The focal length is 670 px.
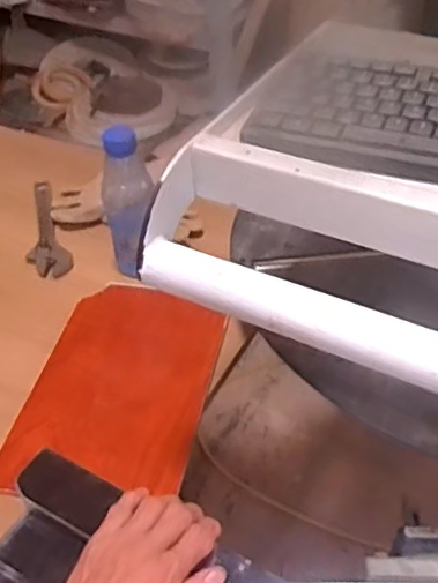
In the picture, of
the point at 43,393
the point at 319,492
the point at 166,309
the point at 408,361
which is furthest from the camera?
the point at 319,492

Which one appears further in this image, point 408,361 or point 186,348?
point 186,348

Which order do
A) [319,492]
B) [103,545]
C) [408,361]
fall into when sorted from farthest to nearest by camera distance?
1. [319,492]
2. [103,545]
3. [408,361]

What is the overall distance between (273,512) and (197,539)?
3.275 feet

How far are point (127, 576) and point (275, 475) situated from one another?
3.758 feet

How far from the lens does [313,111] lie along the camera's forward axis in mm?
531

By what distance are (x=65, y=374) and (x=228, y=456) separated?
90.9 centimetres

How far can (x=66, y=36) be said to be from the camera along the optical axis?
2.526 meters

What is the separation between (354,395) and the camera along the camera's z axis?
2.130 feet

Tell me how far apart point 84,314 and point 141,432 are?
0.195 metres

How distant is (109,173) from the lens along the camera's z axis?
0.817 m

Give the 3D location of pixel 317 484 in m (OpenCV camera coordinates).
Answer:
(0.228, 0.449, 1.535)

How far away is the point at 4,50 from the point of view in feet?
8.228

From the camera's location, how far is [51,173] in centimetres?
150.9

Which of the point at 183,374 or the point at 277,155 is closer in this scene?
the point at 277,155

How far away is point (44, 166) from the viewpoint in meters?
1.511

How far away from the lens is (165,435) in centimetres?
70.1

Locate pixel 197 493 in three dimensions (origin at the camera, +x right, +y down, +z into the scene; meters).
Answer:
(-0.050, 0.468, 1.529)

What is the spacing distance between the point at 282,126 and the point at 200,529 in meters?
0.318

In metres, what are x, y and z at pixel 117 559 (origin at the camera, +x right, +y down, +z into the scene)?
(-0.074, 0.197, 0.485)

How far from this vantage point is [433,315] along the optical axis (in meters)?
0.741

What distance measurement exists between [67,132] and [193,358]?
157.8cm
